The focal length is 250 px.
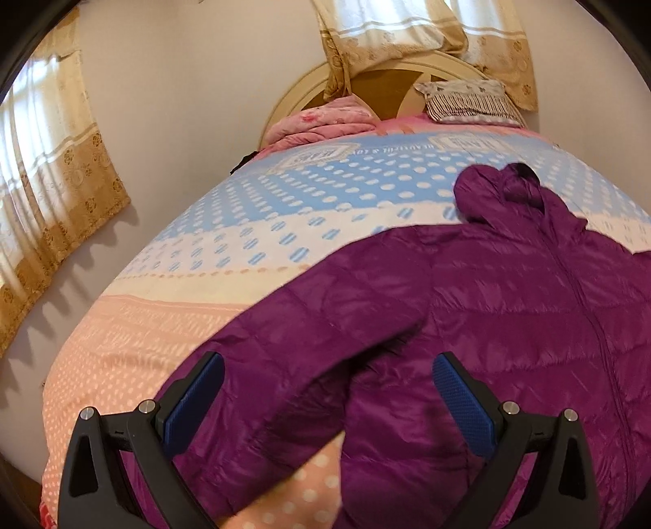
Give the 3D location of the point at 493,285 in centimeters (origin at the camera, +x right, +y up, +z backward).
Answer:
(16.2, -0.4, -20.8)

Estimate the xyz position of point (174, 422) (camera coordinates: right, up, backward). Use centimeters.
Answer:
(-5.0, -4.6, -6.2)

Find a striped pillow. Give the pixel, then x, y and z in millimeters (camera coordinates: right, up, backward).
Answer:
(468, 102), at (787, 999, -974)

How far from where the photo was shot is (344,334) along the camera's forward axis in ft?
0.629

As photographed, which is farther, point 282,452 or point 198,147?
point 198,147

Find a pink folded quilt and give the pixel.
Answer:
(326,122)

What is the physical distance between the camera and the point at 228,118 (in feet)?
5.302

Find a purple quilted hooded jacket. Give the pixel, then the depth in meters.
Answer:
(488,309), 0.191 meters

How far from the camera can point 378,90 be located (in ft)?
4.098

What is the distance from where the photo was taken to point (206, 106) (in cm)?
155.0

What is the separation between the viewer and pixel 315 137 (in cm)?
110.3

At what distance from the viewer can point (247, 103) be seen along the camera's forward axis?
1.499m

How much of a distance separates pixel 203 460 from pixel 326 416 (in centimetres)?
11.3

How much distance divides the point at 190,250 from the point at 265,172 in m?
0.499

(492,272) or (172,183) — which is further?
(172,183)

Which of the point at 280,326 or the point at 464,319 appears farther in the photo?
the point at 280,326

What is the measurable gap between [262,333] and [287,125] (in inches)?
49.22

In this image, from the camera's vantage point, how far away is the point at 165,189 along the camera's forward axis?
146.2 cm

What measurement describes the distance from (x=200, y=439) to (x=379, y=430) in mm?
149

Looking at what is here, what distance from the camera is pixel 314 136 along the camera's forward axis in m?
1.103
